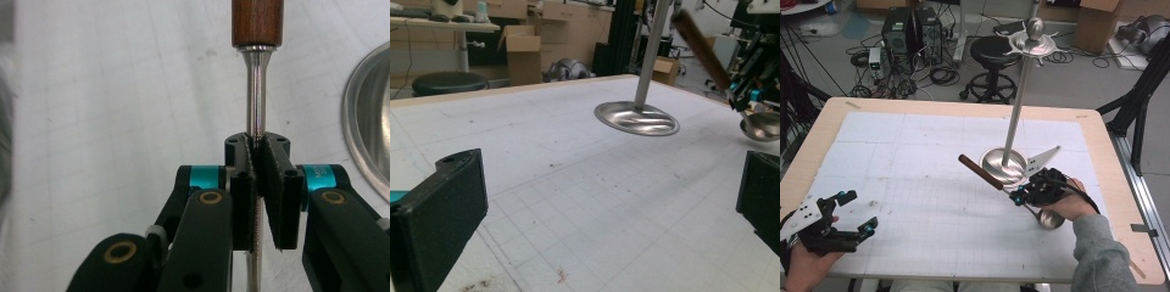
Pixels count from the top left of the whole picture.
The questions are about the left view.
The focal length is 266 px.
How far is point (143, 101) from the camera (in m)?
0.197
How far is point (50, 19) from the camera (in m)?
0.237
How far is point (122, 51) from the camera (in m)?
0.215
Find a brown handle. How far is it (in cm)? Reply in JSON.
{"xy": [257, 21], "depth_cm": 8.9}
